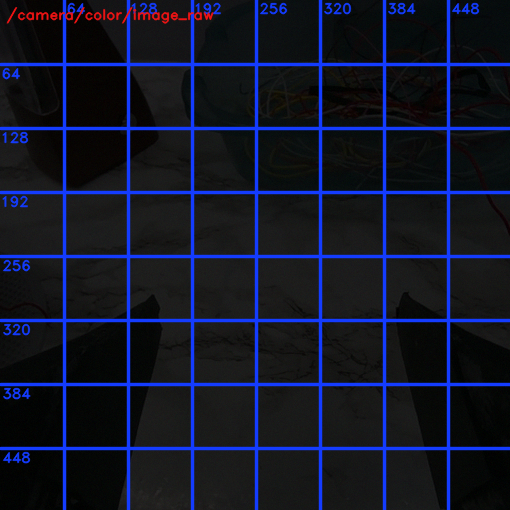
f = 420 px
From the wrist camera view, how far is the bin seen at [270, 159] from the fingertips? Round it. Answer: 21 centimeters
